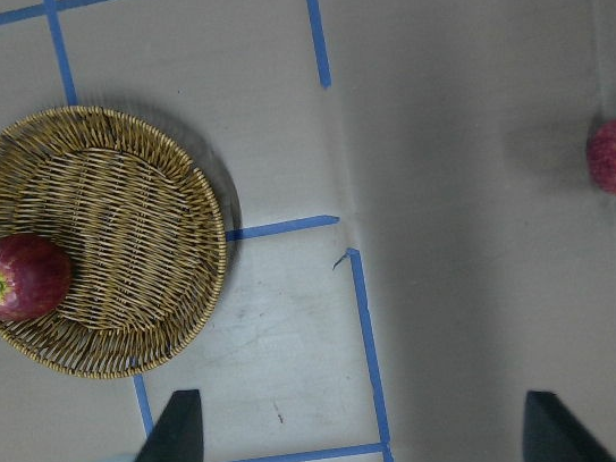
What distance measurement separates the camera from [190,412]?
13.0 cm

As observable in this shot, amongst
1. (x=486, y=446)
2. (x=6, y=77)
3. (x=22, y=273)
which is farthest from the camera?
(x=486, y=446)

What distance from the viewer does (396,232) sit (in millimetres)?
489

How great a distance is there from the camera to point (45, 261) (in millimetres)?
461

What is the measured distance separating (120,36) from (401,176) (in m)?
0.279

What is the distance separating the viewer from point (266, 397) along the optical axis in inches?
20.70

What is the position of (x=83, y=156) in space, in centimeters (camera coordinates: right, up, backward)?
(-20.7, 6.9, -49.0)

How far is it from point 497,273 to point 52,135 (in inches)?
16.63

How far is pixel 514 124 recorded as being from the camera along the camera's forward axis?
1.522ft

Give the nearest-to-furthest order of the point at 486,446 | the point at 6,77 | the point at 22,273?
the point at 22,273, the point at 6,77, the point at 486,446

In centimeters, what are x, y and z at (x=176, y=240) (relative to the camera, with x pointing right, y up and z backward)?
(-12.3, -0.9, -49.8)

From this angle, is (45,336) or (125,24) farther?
(45,336)

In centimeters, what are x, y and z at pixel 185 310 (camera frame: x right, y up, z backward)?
(-11.5, -7.5, -49.9)

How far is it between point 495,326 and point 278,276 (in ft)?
0.691

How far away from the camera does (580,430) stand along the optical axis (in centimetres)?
11.6

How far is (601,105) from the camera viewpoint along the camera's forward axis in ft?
1.496

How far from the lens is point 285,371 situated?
1.706 ft

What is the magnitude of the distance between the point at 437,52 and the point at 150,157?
0.270 m

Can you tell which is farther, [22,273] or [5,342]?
[5,342]

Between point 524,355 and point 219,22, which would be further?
point 524,355

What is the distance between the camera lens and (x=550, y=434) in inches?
4.77

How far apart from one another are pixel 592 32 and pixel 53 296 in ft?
1.700

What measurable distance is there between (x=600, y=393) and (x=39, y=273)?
1.738ft
